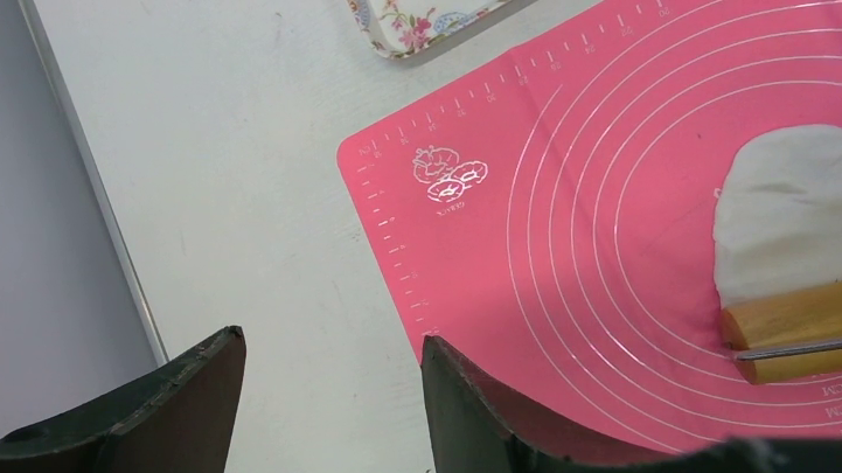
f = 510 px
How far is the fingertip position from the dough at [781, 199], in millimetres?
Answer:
262 mm
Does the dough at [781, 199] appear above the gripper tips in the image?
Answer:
Yes
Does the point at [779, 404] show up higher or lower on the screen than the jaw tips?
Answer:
Lower
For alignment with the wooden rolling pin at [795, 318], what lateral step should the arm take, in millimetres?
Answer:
Right by 222 mm
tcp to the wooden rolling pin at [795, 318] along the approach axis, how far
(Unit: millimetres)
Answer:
63 mm
